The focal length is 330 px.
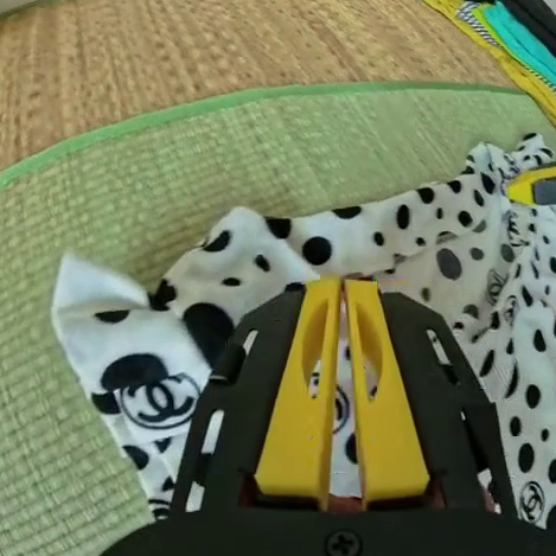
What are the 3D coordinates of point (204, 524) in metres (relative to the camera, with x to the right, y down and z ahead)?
(-0.015, 0.044, 0.050)

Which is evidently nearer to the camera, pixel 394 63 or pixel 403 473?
pixel 403 473

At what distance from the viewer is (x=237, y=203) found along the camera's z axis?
22.2cm

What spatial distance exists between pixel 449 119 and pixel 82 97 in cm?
36.5

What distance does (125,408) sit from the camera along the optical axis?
0.492ft

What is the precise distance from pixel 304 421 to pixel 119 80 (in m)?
0.301

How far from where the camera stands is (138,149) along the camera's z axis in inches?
8.75

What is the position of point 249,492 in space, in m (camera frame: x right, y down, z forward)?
(-0.008, 0.045, 0.062)

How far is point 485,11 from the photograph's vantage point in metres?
0.404

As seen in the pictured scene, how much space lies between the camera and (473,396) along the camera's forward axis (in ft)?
0.228

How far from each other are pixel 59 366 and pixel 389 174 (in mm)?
273

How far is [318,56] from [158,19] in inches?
6.92

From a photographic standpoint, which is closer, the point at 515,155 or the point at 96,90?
the point at 96,90

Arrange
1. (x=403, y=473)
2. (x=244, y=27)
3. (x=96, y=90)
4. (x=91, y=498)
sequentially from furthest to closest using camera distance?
(x=244, y=27), (x=96, y=90), (x=91, y=498), (x=403, y=473)

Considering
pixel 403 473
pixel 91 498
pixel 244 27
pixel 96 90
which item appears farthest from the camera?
pixel 244 27

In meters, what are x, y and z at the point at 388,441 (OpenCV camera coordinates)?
(0.023, 0.036, 0.065)

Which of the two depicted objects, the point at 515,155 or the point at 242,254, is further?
the point at 515,155

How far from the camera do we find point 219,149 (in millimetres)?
234

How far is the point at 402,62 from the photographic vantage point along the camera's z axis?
343 mm

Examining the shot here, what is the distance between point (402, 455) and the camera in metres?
0.061

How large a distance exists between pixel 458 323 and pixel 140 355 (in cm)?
20.7

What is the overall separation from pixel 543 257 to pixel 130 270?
1.200 feet

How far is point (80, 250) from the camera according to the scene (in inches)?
7.54
